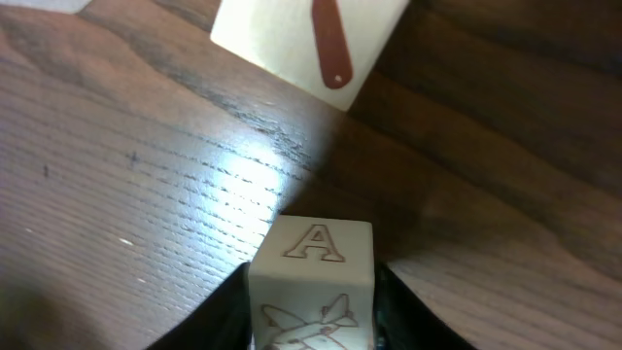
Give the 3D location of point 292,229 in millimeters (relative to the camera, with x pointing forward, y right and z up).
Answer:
(94, -5, -17)

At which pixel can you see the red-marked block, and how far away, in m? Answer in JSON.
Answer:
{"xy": [291, 35], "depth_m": 0.057}

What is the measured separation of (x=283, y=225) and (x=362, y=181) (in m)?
0.027

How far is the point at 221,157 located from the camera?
0.100 metres

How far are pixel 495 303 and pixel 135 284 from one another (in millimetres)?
132

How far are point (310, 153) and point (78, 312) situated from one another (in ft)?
0.430

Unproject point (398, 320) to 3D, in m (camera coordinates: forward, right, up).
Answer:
(0.068, 0.020, -0.032)

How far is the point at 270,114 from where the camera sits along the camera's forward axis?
0.303 ft

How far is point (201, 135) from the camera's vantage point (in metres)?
0.099

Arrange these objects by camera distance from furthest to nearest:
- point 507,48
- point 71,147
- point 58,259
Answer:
point 58,259 → point 71,147 → point 507,48

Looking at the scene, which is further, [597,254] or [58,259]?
[58,259]

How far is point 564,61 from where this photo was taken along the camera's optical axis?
0.075m

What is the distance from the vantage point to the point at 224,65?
0.090 metres

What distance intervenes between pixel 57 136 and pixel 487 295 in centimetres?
15.4

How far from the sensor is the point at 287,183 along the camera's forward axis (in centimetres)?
9.9

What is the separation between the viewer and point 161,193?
10.9 cm

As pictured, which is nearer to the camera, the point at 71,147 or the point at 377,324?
the point at 377,324

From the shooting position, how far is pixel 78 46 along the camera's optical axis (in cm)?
9.6
